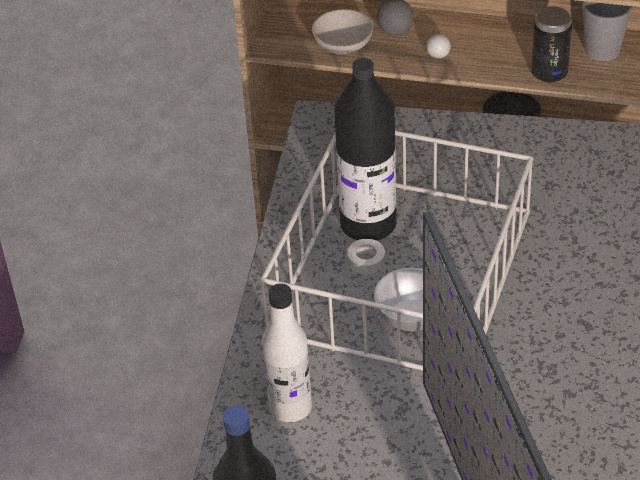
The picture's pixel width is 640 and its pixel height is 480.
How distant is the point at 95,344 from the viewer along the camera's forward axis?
10.479 feet

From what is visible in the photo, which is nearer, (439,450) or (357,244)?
(439,450)

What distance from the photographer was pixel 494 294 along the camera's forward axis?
2.281 metres

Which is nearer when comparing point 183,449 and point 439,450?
point 439,450

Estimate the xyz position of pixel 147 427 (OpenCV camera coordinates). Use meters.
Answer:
(-0.335, 0.364, 3.034)

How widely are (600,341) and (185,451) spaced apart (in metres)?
1.030

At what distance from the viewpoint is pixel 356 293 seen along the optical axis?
7.641ft

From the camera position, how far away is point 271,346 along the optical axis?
2064 mm

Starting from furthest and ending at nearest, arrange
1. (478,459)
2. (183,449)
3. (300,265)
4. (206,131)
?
(206,131) → (183,449) → (300,265) → (478,459)

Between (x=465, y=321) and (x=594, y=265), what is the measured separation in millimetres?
666

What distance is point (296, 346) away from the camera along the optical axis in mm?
2064

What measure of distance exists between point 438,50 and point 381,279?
63.0cm

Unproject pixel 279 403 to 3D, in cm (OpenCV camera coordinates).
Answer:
(-5.5, 22.4, 213.6)

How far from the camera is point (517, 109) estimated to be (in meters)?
2.979

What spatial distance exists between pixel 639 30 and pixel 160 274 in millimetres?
1141

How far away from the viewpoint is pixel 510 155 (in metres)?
2.357

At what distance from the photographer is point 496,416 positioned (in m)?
1.684

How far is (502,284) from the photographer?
91.23 inches

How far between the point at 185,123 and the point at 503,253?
1.535 meters

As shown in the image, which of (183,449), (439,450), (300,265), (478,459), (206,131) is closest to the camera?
(478,459)

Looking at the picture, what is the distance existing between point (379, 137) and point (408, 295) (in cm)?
23.9

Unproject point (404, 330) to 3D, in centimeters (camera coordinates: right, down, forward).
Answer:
(12.2, 13.1, 225.3)
